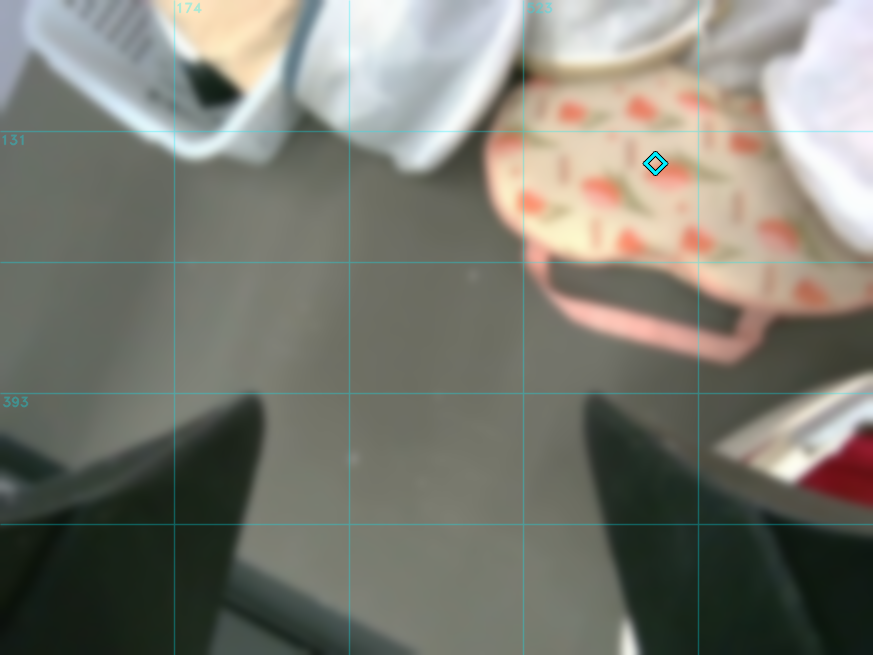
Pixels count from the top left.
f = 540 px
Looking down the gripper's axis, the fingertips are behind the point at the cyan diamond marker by 26 centimetres.
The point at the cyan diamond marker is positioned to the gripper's right.
